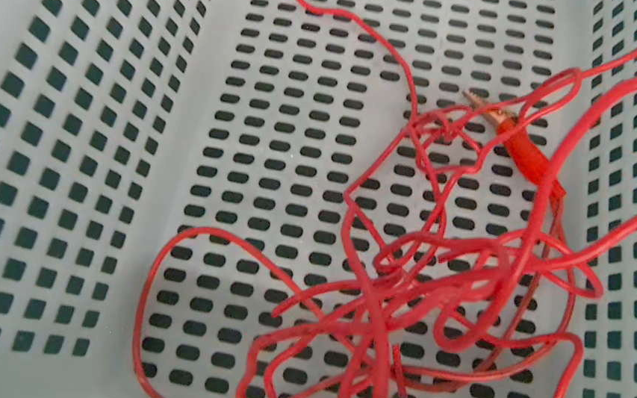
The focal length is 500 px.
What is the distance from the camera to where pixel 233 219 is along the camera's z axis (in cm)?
24.9

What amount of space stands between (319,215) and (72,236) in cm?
10.2

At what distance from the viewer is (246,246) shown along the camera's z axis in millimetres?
236

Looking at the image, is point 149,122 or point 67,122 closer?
point 67,122

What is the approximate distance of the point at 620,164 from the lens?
0.201 metres

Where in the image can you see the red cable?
[387, 275]

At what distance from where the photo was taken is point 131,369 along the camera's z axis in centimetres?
23.2

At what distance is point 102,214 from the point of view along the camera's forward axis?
221 mm

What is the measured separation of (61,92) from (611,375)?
22.7cm

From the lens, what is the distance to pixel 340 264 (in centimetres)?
23.5

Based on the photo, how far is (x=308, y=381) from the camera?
8.76 inches

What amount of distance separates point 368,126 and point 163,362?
0.136 m

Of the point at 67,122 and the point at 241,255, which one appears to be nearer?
the point at 67,122

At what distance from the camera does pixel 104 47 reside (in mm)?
210

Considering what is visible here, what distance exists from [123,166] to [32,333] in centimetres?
6.8

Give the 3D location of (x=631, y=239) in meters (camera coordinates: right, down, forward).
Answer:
(0.123, 0.014, 0.187)

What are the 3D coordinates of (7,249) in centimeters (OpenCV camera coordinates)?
(-10.4, 1.4, 18.4)
